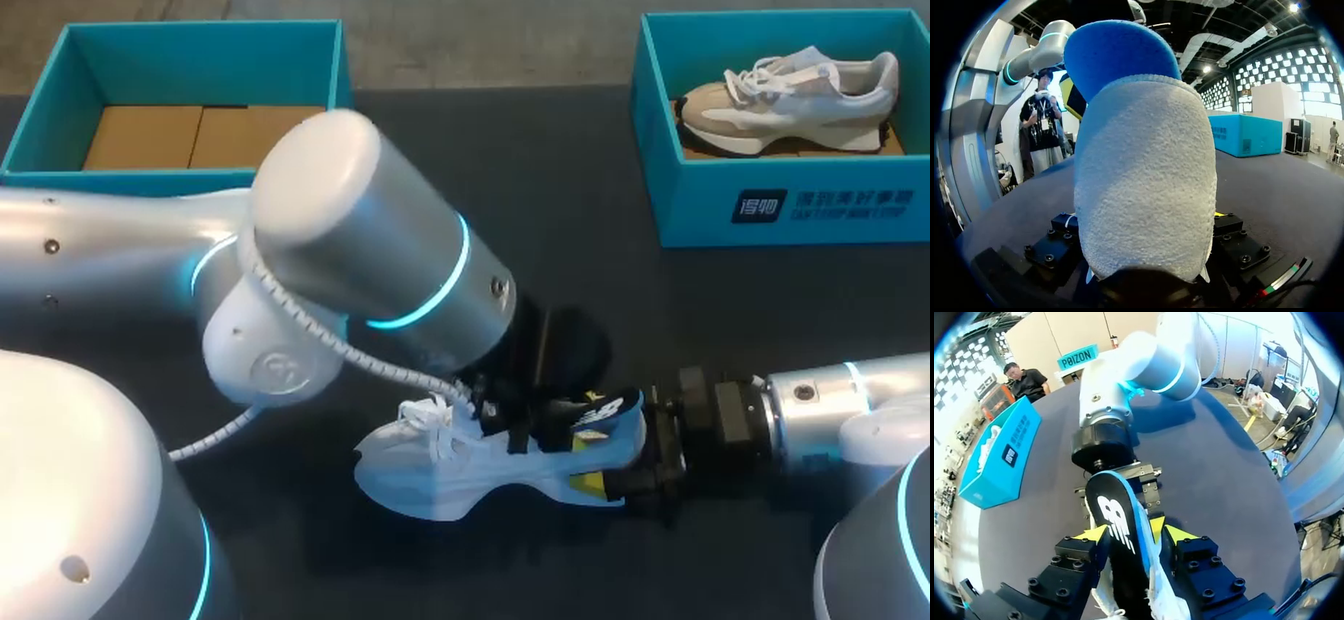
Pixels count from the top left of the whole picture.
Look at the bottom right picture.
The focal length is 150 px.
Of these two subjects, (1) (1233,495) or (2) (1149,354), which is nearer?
(2) (1149,354)

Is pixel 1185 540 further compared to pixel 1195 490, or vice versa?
pixel 1195 490

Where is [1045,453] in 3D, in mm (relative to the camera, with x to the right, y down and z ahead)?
(-278, -41, 367)

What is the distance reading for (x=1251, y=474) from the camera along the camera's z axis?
0.238m

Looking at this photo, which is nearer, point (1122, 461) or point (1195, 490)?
point (1122, 461)

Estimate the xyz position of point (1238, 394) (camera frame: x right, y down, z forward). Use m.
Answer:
(1.523, -1.116, 1.627)

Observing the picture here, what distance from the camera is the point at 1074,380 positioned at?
1266 mm

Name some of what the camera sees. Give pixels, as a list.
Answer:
- insole [1118, 543]
- shoe [1165, 605]

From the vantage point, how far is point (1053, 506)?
0.268 metres

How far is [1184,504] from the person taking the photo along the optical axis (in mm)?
235

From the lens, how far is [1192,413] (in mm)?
356

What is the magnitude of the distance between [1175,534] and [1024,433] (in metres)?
0.526

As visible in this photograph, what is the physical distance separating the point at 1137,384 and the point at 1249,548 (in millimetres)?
358

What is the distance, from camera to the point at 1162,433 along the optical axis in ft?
1.082

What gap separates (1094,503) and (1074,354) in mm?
1584

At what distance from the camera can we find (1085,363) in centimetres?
113.0

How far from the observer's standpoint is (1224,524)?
20.2 cm

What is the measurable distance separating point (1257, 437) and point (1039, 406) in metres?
1.936
